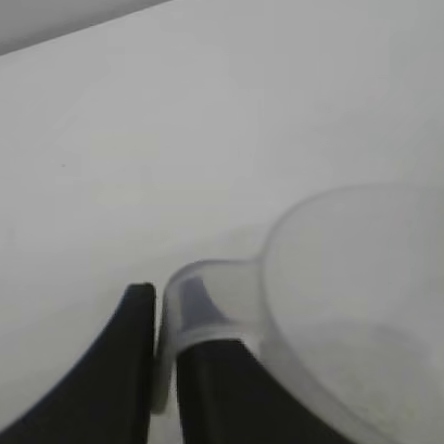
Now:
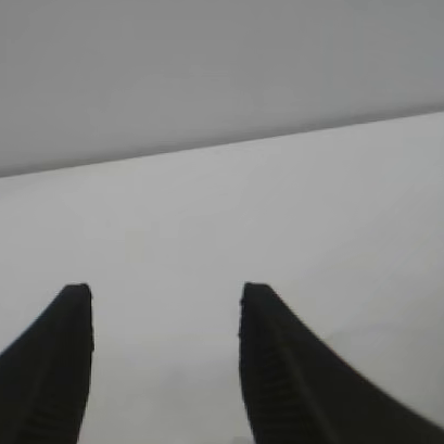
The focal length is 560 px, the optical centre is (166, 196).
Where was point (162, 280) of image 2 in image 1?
[111, 165]
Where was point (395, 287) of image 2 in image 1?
[421, 122]
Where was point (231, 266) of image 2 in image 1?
[200, 132]
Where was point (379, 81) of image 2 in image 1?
out of view
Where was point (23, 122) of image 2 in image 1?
out of view
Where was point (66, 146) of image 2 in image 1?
out of view
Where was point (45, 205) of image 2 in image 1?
out of view
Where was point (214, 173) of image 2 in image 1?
[167, 16]
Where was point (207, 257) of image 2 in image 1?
[168, 126]
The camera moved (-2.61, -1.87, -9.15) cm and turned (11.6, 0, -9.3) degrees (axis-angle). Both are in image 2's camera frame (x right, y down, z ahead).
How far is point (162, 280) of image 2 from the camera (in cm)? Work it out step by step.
Same point in image 1: (111, 165)
Lens distortion: small
Without the rotation = (111, 165) rotated by (-11.6, 0, 9.3) degrees = (107, 270)
Shift in x = 107 - 162 = -55 px
Pixels from centre = 107 - 166 = -59 px
Depth = (focal length × move right - pixels from centre × move ahead) / shift = (560 × (-2.61) - (-59) × (-9.15)) / (-55) = (-1461.6 - 539.85) / (-55) = -2001.45 / (-55) = 36.4 cm
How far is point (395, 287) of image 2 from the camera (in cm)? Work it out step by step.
Same point in image 1: (421, 122)
Lens distortion: small
Without the rotation = (421, 122) rotated by (-11.6, 0, 9.3) degrees = (421, 278)
Shift in x = 421 - 395 = 26 px
Pixels from centre = 421 - 166 = 255 px
Depth = (focal length × move right - pixels from centre × move ahead) / shift = (560 × (-2.61) - 255 × (-9.15)) / 26 = (-1461.6 - (-2333.25)) / 26 = 871.65 / 26 = 33.5 cm
